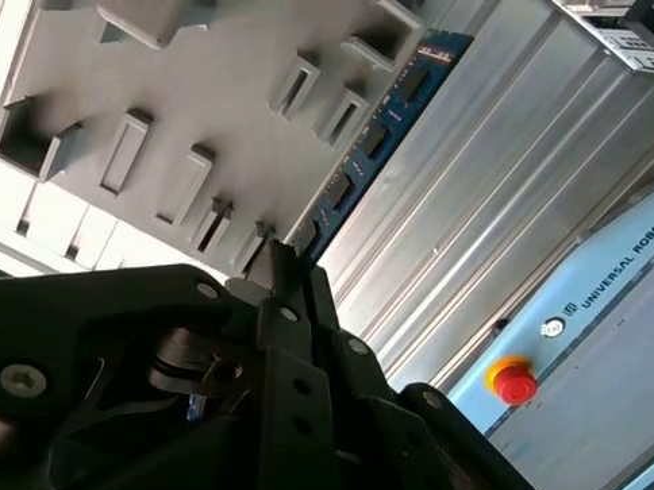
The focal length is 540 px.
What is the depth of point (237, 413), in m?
0.10
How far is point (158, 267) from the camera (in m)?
0.12
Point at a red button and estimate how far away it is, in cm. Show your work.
Location: (516, 385)
Edge pixels: (498, 396), (531, 374)
Size in pixels = sqrt((531 - 498)**2 + (396 - 374)**2) = 40 px
Real size ~ 2.8 cm
Distance from the camera = focal length * real size / size in pixels = 540 * 2.8 / 40 = 37.8 cm
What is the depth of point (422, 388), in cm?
12.8
